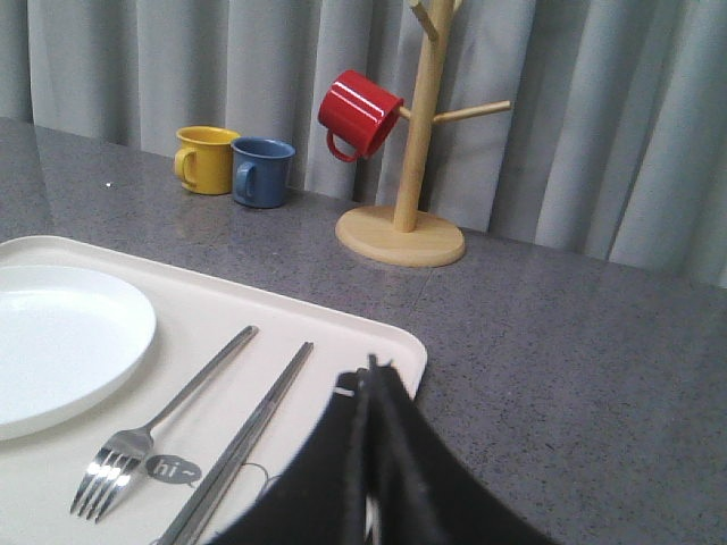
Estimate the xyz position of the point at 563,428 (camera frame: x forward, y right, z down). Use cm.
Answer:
(38.2, 13.8, 11.5)

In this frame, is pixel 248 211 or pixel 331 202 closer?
pixel 248 211

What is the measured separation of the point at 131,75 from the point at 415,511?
84.2 centimetres

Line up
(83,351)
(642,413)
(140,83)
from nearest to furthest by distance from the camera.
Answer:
(83,351)
(642,413)
(140,83)

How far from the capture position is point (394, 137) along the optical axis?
0.670 meters

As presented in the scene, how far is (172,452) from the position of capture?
317mm

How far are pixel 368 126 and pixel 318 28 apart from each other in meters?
0.204

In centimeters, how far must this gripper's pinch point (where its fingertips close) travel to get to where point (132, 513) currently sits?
22.3

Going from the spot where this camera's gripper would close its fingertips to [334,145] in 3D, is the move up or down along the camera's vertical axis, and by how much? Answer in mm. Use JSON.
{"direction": "up", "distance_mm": 157}

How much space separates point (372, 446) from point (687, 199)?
644 mm

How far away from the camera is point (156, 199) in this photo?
2.115 ft

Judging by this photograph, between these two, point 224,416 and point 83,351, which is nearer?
point 224,416

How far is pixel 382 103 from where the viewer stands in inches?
22.10

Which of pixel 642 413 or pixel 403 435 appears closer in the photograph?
pixel 403 435

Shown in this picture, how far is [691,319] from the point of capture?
1.812 feet

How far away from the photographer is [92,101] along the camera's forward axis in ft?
2.635

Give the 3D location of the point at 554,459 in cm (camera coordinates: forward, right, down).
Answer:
(35.5, 12.3, 12.6)

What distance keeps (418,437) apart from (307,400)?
0.295 meters

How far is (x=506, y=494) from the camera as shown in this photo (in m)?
0.324

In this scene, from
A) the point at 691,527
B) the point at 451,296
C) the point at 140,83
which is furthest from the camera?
the point at 140,83

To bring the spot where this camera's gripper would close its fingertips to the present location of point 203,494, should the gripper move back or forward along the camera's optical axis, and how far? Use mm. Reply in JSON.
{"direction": "forward", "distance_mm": 178}

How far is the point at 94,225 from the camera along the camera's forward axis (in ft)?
1.844

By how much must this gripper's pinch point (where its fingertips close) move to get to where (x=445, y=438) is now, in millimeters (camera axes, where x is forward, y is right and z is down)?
(242, 52, 83)

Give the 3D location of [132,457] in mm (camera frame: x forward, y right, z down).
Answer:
(294, -119, 103)

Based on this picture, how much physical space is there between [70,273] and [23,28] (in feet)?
1.802

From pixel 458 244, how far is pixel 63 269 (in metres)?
0.381

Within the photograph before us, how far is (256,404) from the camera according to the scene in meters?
0.359
